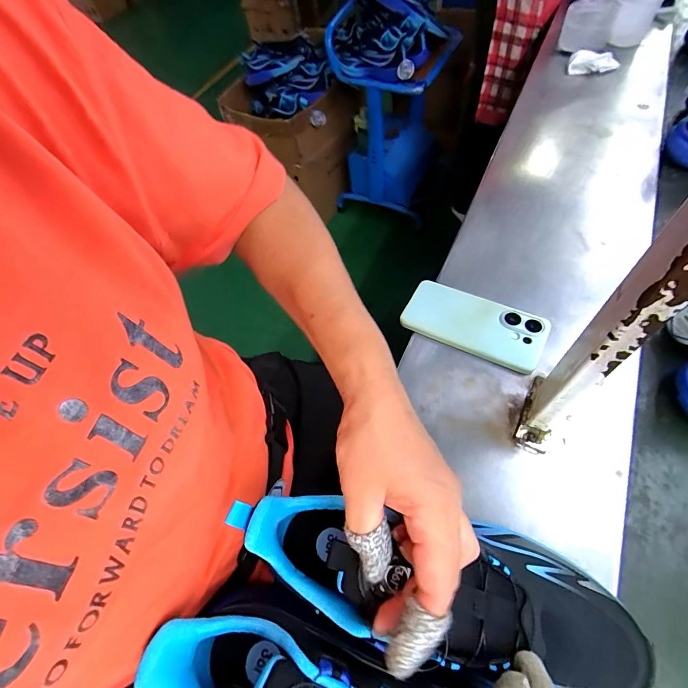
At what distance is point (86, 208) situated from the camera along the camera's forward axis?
16.0 centimetres

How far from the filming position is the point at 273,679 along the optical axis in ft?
0.664

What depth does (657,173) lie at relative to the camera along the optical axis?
0.618m

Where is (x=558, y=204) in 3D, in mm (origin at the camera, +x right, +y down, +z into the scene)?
(323, -210, 554)

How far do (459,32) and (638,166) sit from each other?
3.269ft

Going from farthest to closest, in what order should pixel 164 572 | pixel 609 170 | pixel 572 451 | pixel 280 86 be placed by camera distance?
1. pixel 280 86
2. pixel 609 170
3. pixel 572 451
4. pixel 164 572

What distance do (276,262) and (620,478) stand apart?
1.199 ft

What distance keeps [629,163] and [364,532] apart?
0.721 meters

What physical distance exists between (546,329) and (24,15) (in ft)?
1.524

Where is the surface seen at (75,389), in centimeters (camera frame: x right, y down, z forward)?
(-11.1, 1.9, 15.2)

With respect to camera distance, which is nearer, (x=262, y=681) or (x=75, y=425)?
(x=75, y=425)

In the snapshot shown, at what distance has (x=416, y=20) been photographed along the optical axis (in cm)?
116.2

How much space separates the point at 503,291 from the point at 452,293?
2.65 inches

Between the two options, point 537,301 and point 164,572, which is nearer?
point 164,572

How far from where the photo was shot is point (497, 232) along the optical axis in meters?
0.536

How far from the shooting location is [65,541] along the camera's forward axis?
0.504 ft

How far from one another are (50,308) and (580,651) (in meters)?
0.355

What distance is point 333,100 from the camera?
4.422ft

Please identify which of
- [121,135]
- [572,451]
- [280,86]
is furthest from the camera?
[280,86]

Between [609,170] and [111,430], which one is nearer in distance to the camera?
[111,430]

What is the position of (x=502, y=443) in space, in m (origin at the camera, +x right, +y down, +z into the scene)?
(0.161, 0.101, 0.375)

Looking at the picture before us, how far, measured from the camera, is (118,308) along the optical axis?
0.178 m

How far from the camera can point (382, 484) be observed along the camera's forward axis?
7.76 inches
